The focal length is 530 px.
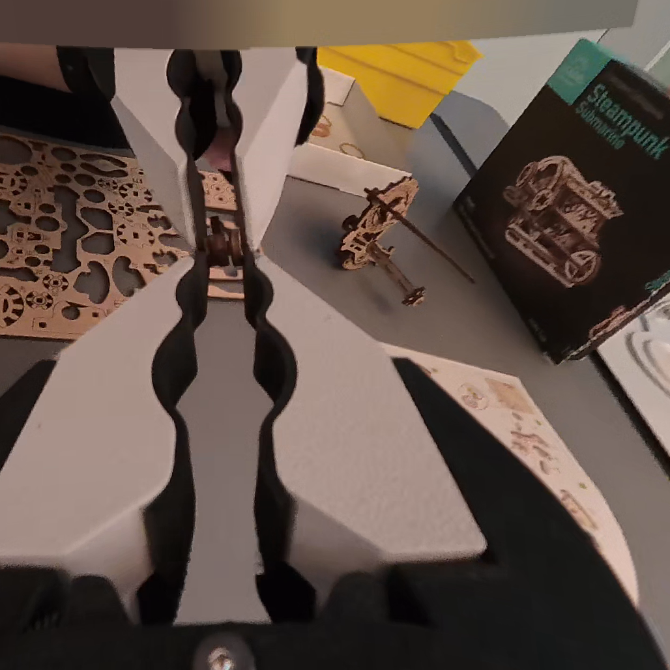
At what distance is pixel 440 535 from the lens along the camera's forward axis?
0.072 metres

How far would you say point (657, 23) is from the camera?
2.961 metres

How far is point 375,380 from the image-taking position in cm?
9.4

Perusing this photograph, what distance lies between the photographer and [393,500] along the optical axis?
0.075m

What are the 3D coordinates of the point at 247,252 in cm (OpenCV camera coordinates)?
(-2.5, -2.3, 13.9)

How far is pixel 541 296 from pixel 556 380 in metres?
0.068

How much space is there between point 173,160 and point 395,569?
0.125 meters

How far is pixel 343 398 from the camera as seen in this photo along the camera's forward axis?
3.50 inches

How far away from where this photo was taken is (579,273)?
1.412 feet

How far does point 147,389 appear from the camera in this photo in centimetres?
8.4

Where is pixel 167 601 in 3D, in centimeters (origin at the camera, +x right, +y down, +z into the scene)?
(-6.4, 9.7, 19.1)

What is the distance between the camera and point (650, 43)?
2.980m

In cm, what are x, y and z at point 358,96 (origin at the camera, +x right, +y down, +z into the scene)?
(1.8, -26.2, 56.9)

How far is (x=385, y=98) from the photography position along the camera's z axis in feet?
2.000
